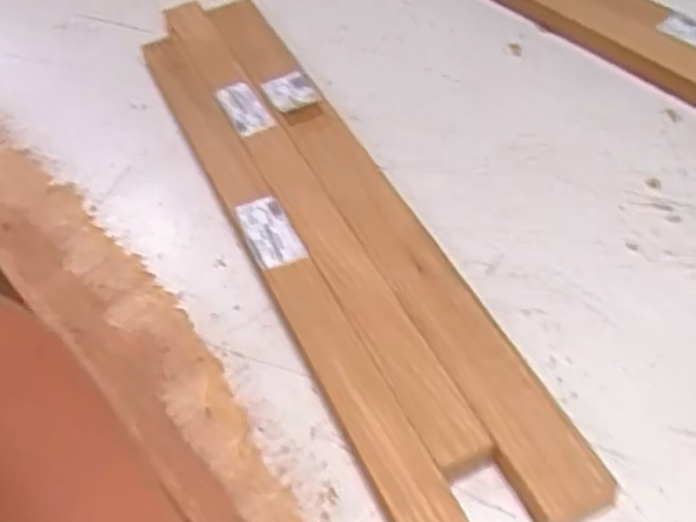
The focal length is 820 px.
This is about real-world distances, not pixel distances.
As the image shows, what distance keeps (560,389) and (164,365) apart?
8.84 inches

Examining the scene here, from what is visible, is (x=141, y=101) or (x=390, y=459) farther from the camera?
(x=141, y=101)

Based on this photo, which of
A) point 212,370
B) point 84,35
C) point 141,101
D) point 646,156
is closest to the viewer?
point 212,370

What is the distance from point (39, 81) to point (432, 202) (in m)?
0.366

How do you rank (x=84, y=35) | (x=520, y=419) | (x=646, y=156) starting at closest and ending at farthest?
(x=520, y=419) < (x=646, y=156) < (x=84, y=35)

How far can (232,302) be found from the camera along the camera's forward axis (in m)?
0.498

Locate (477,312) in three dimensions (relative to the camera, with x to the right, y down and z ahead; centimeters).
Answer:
(7.3, 2.9, 45.8)

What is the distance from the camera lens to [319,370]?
0.457 m

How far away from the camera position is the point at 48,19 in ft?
2.451

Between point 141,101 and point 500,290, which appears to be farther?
point 141,101

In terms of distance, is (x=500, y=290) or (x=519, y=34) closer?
(x=500, y=290)

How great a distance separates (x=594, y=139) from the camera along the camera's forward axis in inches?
22.23

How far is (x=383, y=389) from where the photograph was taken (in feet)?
1.441

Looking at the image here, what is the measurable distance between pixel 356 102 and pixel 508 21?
15.7 cm

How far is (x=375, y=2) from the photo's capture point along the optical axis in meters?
0.699

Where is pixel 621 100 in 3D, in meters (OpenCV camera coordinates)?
(0.196, -0.115, 0.587)

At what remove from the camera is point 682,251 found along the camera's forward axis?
0.506 metres

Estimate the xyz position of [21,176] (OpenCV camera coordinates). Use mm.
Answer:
(-241, -62, 598)

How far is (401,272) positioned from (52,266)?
23.3 centimetres

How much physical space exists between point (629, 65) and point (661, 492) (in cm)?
33.6

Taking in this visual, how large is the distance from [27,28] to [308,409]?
499 millimetres

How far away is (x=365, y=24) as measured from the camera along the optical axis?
2.231ft

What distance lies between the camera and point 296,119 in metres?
0.576
